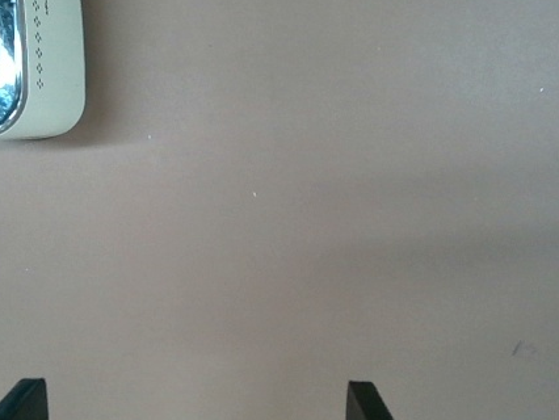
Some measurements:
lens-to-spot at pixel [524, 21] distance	58.6 cm
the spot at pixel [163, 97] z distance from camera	57.8 cm
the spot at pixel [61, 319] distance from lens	61.3 cm
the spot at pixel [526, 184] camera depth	61.5 cm
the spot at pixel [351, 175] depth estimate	60.2 cm
